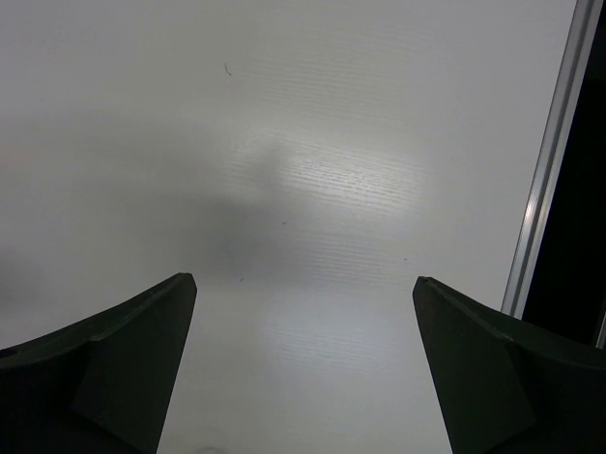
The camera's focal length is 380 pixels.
estimated depth of the spot at pixel (329,206): 14 in
the spot at pixel (198,419) camera depth: 15 in
d(the spot at pixel (473,214), the spot at pixel (198,58)): 12 in
the spot at pixel (387,72) to the spot at pixel (36,273) straight line: 15 in
range to the spot at pixel (36,273): 14 in
